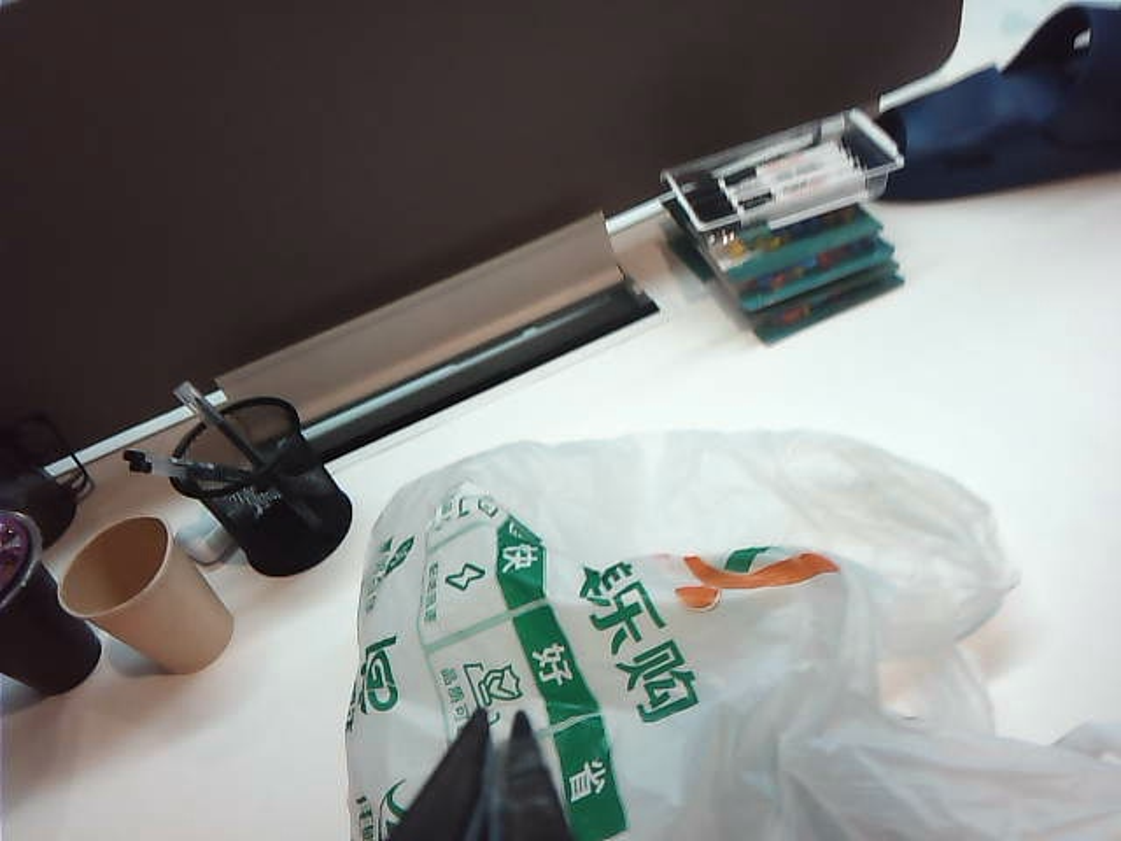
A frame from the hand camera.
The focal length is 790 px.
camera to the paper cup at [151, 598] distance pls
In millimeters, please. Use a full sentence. The paper cup at [151, 598] appears at a camera distance of 478 mm.
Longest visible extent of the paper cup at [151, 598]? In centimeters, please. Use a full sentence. A ruler laid along the paper cup at [151, 598] would read about 11.1 cm.
